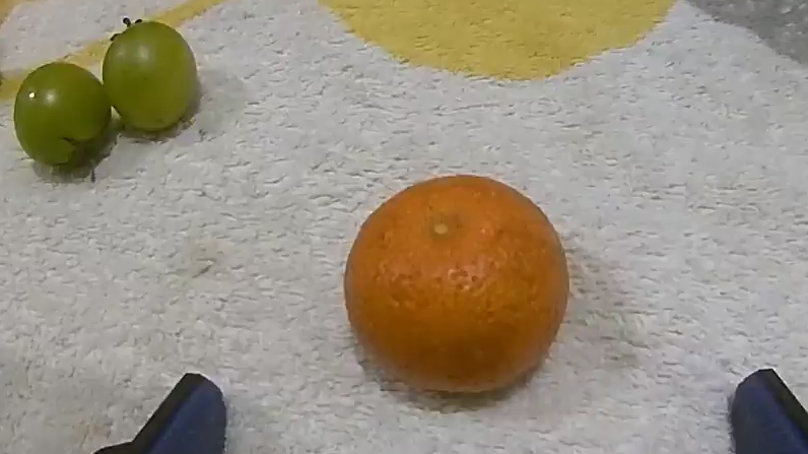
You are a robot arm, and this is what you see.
1. If the wrist camera were aimed at the green fruit located at [150, 73], which way should it pan to aim at the orange located at [455, 270], left or right?
right
2. If this image were projected onto a thin screen and watched from in front of the screen, would the green fruit located at [150, 73] appear to the right or left of the orange located at [455, 270]?
left
3. If the gripper traveled in a straight line from the camera to each object, which trip would be shorter, the orange located at [455, 270] or the green fruit located at [150, 73]?
the orange
4. When painting this scene from back to front, would the green fruit located at [150, 73] be painted before the orange located at [455, 270]?
yes
